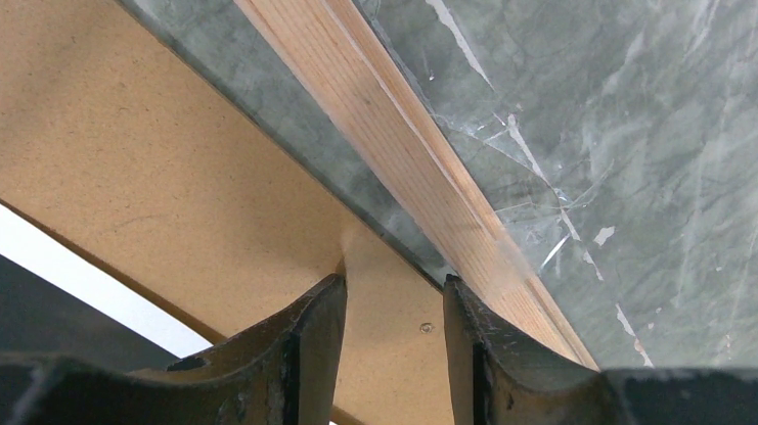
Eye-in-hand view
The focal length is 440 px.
<question>What distance is the brown backing board seen at (x=124, y=157) from the robot's fingertips? [centimetres] Answer in a sentence.</question>
<answer>It measures 8.7 centimetres.</answer>
